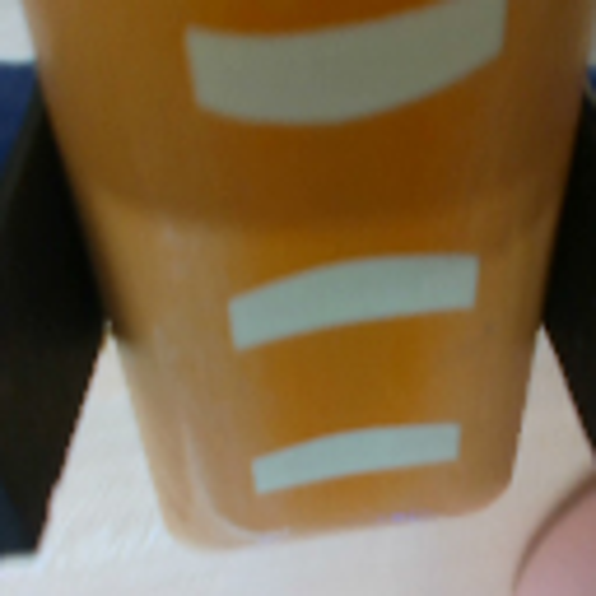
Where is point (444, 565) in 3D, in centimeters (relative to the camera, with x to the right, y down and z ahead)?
(3.4, 4.8, 13.6)

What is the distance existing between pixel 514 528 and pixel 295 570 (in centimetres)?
5.0

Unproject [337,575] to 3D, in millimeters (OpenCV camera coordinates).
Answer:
(9, 49, 136)

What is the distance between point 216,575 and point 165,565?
0.012m

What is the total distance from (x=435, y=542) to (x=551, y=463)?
29mm

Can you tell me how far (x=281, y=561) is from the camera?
0.436 feet

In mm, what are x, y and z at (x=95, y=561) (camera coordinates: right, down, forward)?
(-45, 44, 128)

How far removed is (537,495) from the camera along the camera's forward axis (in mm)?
126

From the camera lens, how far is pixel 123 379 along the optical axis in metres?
0.103

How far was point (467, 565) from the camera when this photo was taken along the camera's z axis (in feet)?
0.449

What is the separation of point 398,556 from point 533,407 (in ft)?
0.141

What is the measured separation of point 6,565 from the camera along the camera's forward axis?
0.416ft

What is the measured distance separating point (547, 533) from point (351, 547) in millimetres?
44

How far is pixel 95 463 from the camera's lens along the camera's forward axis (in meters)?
0.113

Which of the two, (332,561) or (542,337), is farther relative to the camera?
(332,561)

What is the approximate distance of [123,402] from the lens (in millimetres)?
106

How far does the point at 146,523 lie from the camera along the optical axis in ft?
0.404

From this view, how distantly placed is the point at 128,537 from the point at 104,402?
0.031 m

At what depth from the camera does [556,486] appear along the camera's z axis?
124mm
